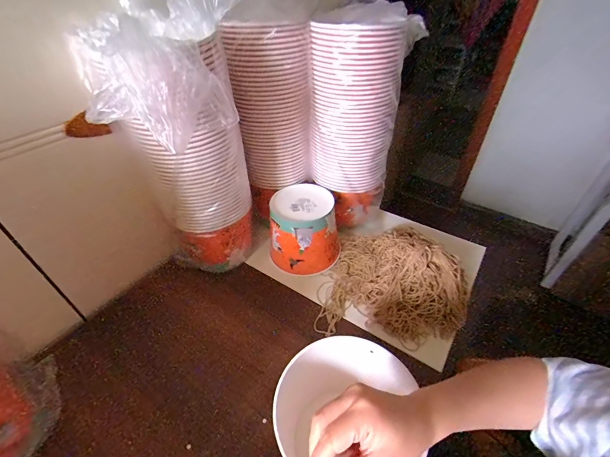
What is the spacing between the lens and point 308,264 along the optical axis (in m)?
0.637

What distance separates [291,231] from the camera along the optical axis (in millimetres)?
584

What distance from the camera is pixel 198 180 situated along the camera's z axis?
1.584 feet

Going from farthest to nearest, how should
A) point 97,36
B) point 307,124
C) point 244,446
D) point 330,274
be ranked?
1. point 330,274
2. point 307,124
3. point 244,446
4. point 97,36

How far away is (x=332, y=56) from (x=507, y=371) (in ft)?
1.605

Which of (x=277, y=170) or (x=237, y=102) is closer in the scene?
(x=237, y=102)

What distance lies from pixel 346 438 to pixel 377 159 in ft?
1.661

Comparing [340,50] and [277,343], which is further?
[277,343]

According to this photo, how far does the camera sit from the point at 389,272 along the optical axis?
1.933 ft

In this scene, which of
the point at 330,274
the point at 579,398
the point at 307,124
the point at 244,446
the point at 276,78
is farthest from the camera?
the point at 330,274

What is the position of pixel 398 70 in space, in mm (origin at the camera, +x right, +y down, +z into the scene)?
(158, -267, 513)

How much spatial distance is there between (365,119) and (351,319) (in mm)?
369

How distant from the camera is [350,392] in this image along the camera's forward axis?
26.3cm

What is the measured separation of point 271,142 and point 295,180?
0.354 feet

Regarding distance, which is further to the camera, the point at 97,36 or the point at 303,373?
the point at 303,373

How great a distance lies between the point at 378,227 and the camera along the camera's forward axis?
753mm

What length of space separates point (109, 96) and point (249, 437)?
46.8 centimetres

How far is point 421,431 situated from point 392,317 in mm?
299

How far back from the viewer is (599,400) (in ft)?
0.914

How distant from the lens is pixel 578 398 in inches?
11.52

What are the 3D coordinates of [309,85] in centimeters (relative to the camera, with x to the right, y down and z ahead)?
(0.9, -25.8, 54.7)

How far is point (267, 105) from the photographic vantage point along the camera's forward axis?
0.556m

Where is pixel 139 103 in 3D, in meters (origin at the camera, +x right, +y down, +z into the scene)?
(-0.172, -0.129, 0.315)
